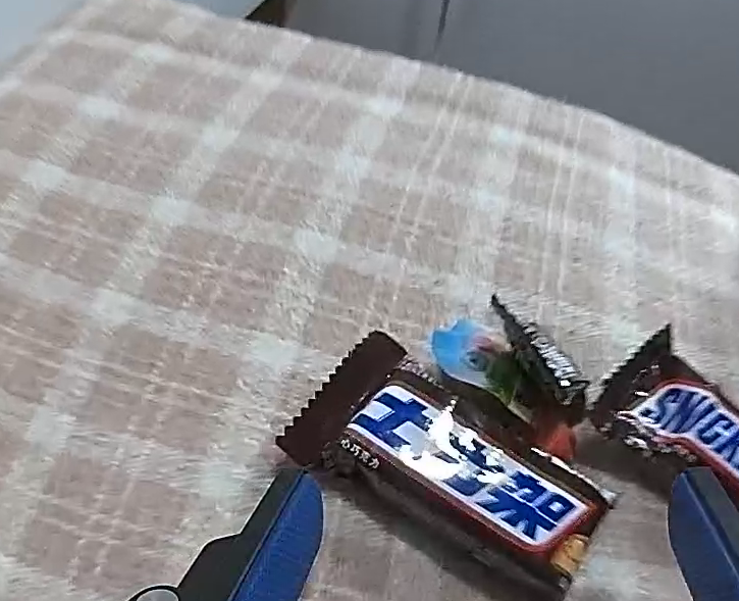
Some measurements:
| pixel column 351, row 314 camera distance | 174mm |
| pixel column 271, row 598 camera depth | 92mm |
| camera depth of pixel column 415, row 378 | 144mm |
